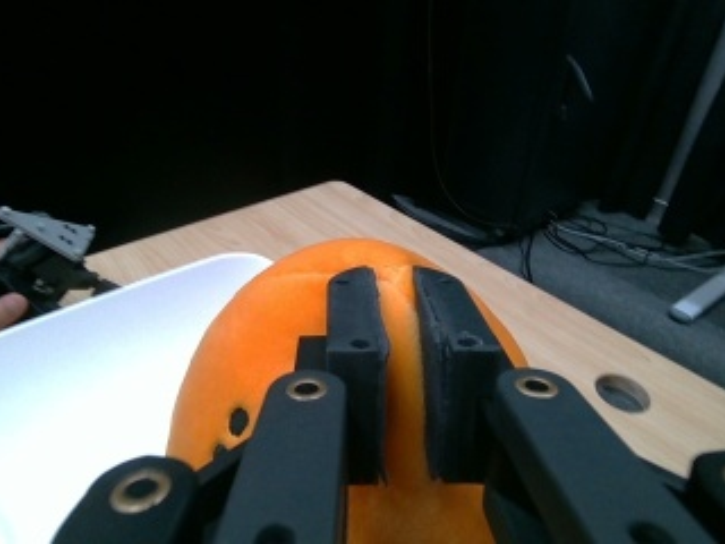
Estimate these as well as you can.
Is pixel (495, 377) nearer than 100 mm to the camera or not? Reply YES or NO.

YES

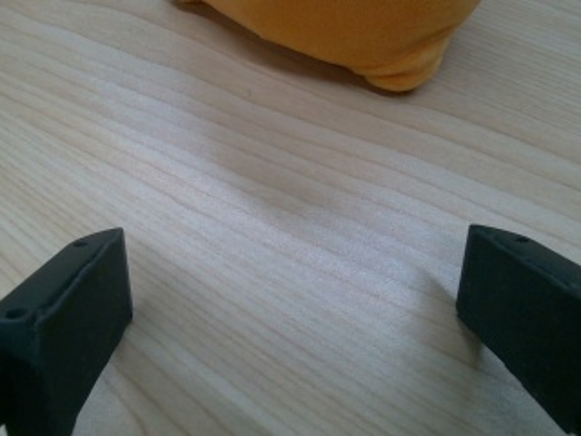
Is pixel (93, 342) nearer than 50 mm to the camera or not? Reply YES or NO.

NO

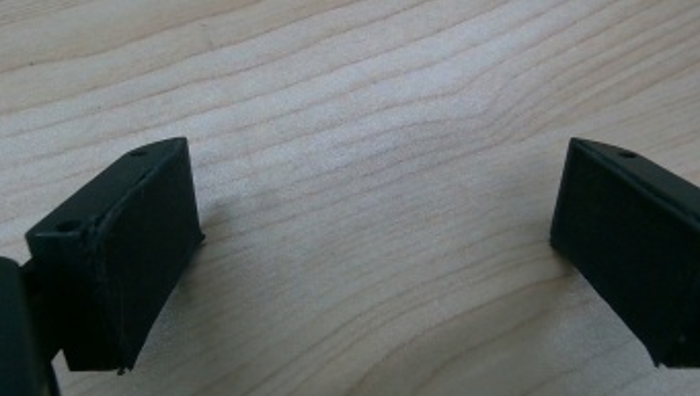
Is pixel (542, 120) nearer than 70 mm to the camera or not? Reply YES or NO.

NO

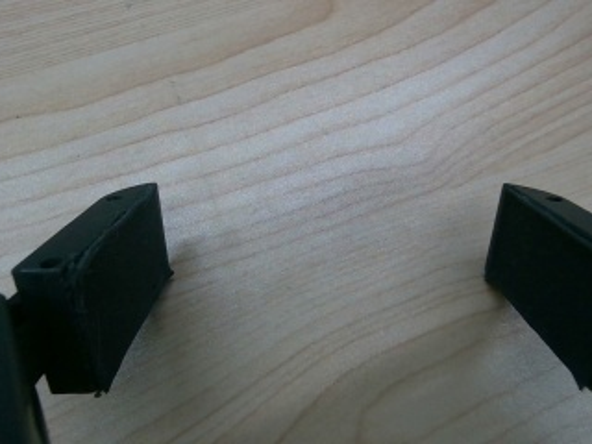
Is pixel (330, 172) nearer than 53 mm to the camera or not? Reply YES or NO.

NO

